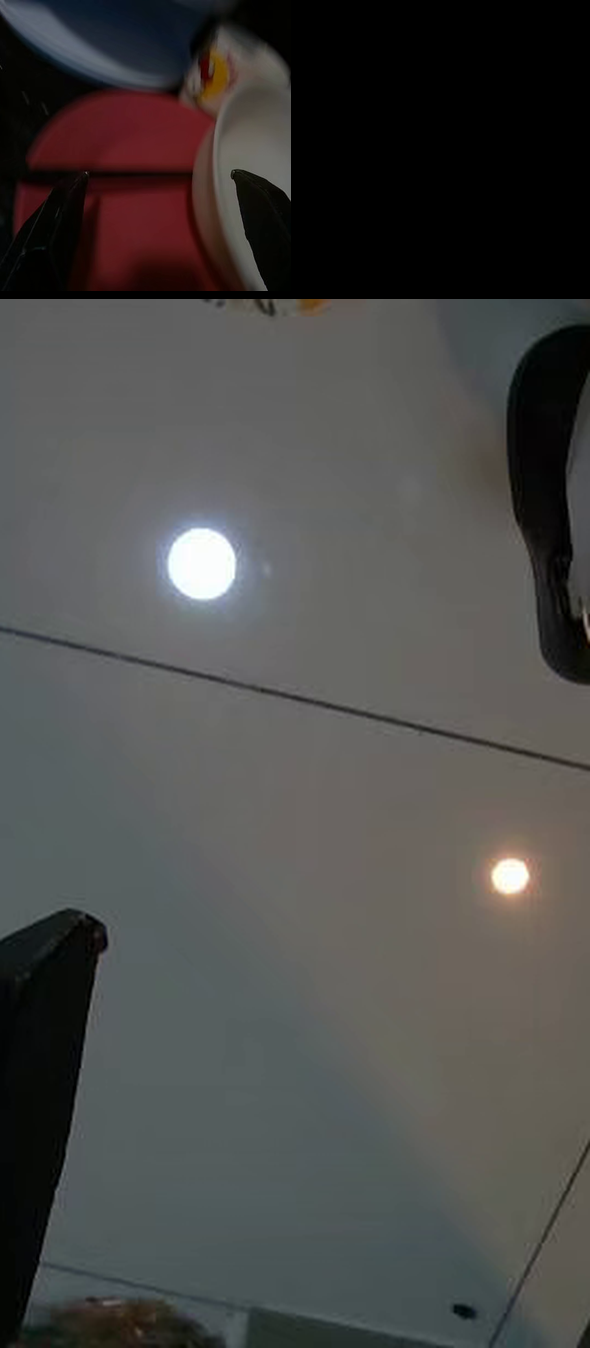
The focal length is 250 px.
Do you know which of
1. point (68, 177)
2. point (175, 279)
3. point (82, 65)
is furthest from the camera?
point (82, 65)

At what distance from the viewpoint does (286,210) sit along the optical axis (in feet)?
0.254

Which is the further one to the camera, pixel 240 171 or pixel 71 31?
pixel 71 31

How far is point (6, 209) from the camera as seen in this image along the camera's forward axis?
12.8 centimetres

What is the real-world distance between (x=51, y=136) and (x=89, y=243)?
0.231 feet

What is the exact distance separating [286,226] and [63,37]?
9.14 inches

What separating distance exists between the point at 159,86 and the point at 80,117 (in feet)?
0.315

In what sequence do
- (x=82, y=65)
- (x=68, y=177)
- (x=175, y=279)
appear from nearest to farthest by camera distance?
(x=68, y=177)
(x=175, y=279)
(x=82, y=65)

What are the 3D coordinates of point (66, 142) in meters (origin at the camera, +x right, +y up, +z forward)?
(-0.051, 0.002, 0.159)

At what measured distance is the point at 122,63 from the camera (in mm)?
243

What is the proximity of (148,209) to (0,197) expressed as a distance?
8.6 centimetres

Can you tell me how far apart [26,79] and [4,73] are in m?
0.016

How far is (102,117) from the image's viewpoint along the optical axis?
187 mm

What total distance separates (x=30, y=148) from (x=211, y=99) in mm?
167

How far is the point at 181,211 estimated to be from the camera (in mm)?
167

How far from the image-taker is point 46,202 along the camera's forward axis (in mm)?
79

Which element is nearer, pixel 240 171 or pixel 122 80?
pixel 240 171

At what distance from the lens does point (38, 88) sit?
0.193 meters

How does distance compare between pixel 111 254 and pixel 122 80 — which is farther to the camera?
pixel 122 80

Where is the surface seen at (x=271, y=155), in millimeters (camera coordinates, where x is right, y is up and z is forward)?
(105, -9, 205)

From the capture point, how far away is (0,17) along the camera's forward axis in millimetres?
222

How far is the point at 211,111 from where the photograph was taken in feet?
0.781

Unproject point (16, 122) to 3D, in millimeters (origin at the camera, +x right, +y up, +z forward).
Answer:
(-86, 15, 162)
